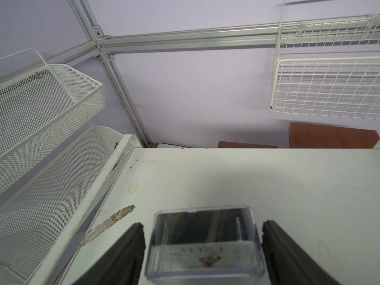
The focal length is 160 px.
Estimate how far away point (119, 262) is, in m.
0.07
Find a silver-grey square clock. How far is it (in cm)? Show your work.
Pixel: (204, 236)
Edge pixels: (149, 246), (261, 246)
Size in pixels = 261 - 149 = 112 px
True size ~ 5.8 cm
Depth = focal length * true size / size in pixels = 160 * 5.8 / 112 = 8.3 cm
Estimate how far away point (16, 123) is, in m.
0.32
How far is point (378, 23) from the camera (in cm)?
25.8
